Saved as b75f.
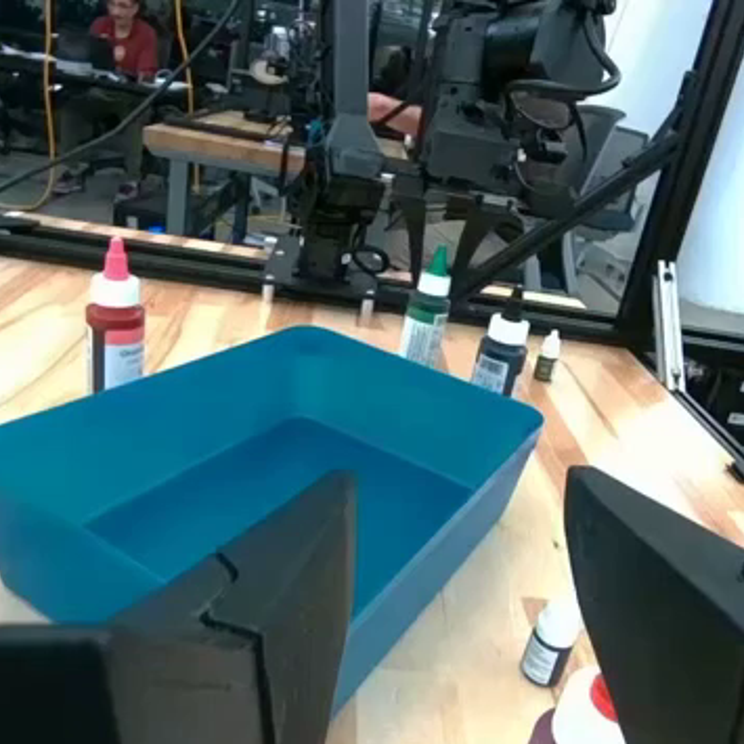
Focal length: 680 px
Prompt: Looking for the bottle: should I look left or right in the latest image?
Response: left

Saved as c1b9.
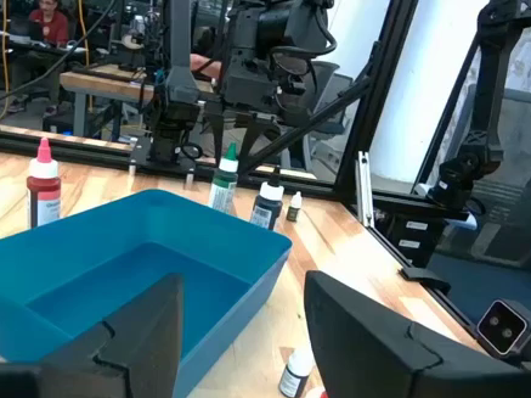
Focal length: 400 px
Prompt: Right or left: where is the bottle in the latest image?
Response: left

